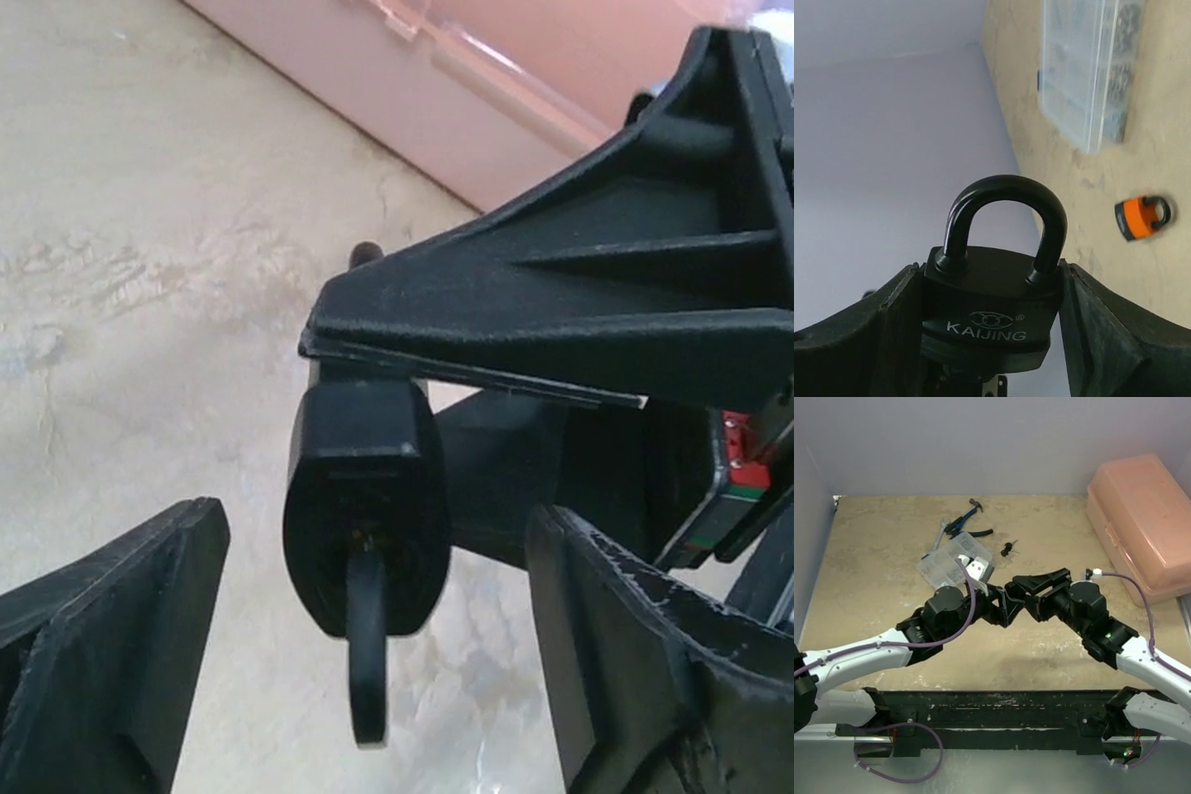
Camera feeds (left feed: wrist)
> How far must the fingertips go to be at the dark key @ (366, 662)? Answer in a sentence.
From the end effector fingertips to the dark key @ (366, 662) it is 4.3 centimetres.
